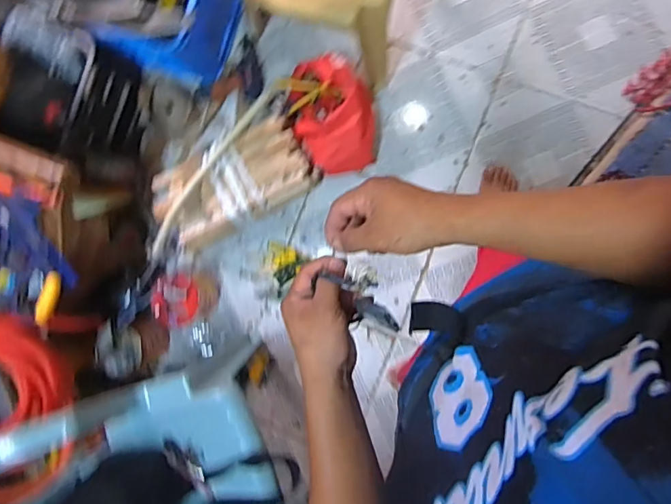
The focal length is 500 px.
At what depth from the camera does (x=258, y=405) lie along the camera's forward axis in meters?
1.49

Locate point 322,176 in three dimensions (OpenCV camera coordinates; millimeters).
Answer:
(-39, -223, 1442)

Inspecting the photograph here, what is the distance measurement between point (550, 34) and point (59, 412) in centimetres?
160.4

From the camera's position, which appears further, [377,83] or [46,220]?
[377,83]

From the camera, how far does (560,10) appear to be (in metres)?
1.39

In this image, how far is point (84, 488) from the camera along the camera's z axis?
101.4 centimetres

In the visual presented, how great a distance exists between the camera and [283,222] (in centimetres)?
150.6

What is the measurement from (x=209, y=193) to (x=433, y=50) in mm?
771

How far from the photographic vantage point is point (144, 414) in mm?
1125

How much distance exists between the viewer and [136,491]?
1.07 meters

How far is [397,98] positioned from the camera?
145.6cm

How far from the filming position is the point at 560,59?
139.6 cm

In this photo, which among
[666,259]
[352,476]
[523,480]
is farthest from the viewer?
[352,476]

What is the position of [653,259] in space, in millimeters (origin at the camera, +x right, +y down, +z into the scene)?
(238, 5, 380)

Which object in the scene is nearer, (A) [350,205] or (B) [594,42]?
(A) [350,205]

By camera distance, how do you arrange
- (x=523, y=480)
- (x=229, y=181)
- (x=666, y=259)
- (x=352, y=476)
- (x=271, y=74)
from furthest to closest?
1. (x=271, y=74)
2. (x=229, y=181)
3. (x=352, y=476)
4. (x=666, y=259)
5. (x=523, y=480)

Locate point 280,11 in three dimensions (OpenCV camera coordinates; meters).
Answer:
(-0.131, -0.563, 1.129)

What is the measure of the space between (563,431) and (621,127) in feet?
4.52

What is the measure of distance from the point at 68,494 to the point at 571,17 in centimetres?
169.4

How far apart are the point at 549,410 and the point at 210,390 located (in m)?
1.00

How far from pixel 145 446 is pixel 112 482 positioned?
0.09 m

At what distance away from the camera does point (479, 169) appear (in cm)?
142.5
